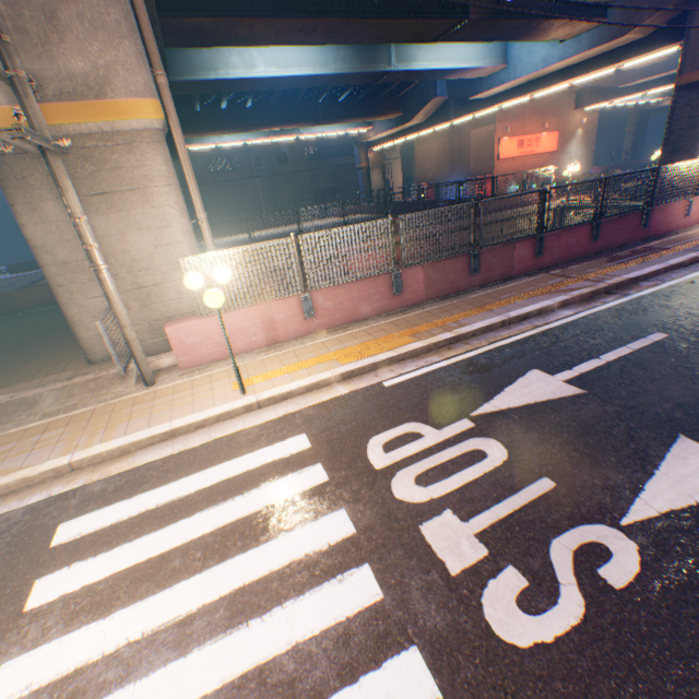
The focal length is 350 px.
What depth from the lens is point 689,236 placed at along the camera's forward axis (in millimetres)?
11547

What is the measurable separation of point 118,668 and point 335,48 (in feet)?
68.9

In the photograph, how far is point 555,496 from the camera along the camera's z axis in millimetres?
3689

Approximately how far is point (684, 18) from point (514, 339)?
1732 cm

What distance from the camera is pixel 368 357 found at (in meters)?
6.77

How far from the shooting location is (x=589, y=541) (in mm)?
3217

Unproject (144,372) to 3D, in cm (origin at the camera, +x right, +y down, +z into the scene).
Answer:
(-397, 46, 677)

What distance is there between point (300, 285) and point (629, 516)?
20.8 feet

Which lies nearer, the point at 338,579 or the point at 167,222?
the point at 338,579

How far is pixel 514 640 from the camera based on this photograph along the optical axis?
2627mm

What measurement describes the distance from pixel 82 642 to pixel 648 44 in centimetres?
2459

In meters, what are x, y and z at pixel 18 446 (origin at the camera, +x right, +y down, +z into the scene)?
(-5.36, 1.56, 5.65)

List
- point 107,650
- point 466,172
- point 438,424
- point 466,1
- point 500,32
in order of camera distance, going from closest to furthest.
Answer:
point 107,650
point 438,424
point 466,1
point 500,32
point 466,172

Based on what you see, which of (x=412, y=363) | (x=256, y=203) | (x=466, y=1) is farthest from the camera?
(x=256, y=203)

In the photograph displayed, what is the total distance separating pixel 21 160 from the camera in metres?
6.40

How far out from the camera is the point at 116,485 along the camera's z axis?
15.7 feet

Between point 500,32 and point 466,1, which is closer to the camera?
point 466,1

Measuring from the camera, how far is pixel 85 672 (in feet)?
9.29

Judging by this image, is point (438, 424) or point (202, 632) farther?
point (438, 424)

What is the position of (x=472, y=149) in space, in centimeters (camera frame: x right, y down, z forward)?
(1110, -1811, 3158)

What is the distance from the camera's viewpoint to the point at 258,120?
82.7 ft

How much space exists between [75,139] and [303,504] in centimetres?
781

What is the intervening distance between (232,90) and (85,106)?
12417 mm
